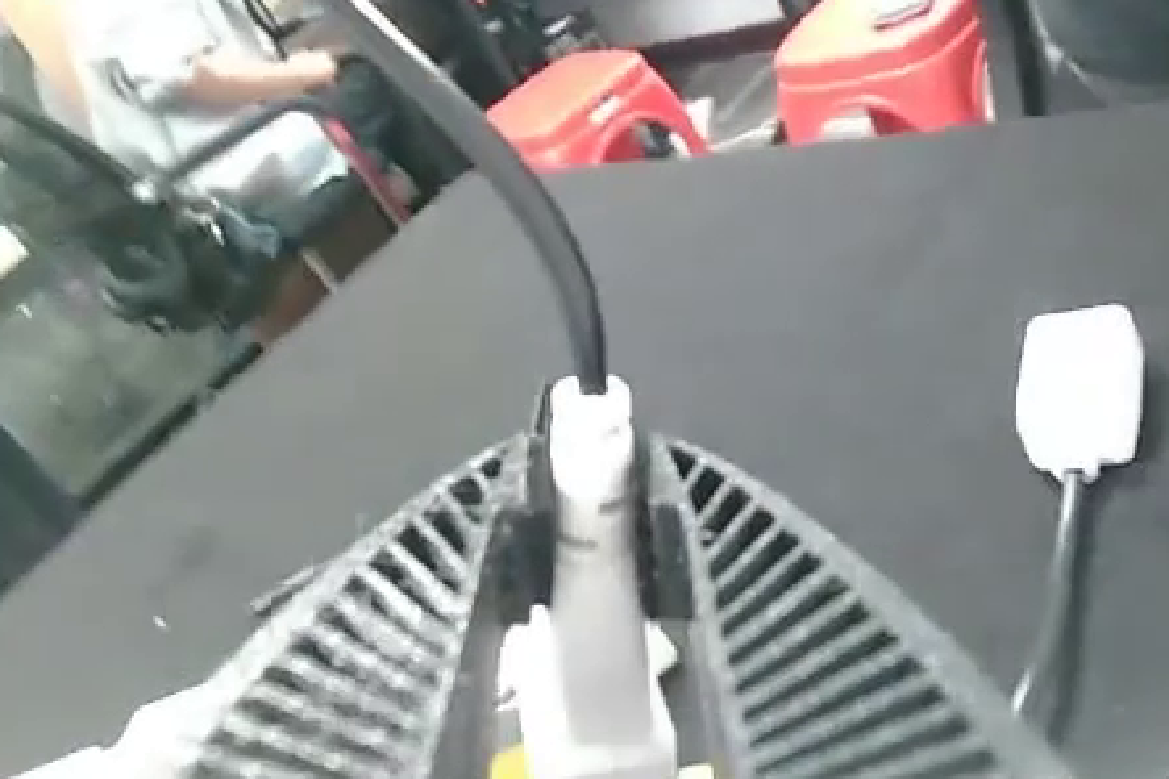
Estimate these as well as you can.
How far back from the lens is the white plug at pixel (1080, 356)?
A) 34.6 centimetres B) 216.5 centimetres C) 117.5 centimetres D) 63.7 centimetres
A
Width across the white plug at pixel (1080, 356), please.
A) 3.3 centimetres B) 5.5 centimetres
A
